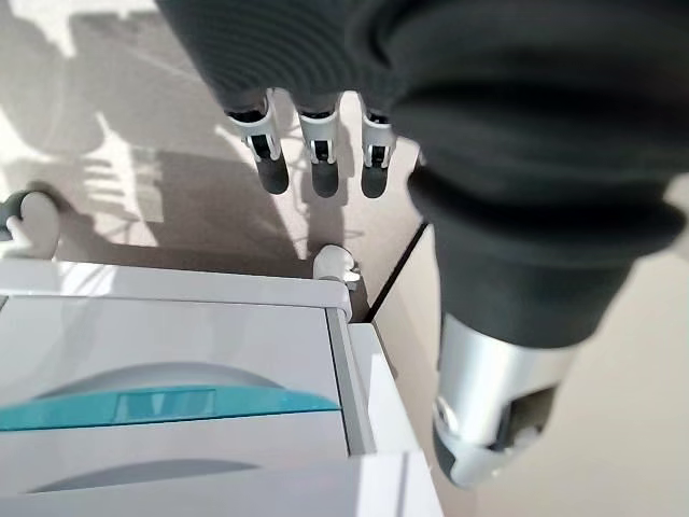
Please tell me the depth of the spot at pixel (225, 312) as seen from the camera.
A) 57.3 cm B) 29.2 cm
A

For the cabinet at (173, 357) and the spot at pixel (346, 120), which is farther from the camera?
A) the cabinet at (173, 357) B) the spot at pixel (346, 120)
B

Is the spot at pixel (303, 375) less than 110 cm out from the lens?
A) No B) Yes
B

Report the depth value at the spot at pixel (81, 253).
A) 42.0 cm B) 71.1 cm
B

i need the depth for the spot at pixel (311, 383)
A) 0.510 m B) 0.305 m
A

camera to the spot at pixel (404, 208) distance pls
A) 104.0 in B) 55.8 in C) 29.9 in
C

